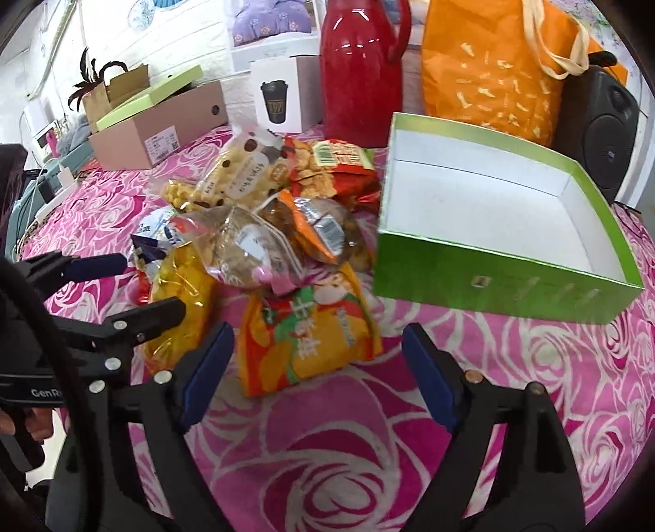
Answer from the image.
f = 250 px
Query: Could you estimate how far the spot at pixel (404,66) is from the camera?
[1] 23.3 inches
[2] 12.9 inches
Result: 2
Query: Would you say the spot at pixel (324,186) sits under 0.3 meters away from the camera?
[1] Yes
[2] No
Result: 1
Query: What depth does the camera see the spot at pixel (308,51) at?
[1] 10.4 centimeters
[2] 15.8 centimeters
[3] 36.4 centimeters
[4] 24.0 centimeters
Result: 3
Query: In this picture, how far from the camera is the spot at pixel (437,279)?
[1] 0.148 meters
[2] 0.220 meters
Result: 1
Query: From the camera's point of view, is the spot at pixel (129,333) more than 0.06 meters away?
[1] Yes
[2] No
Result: 1
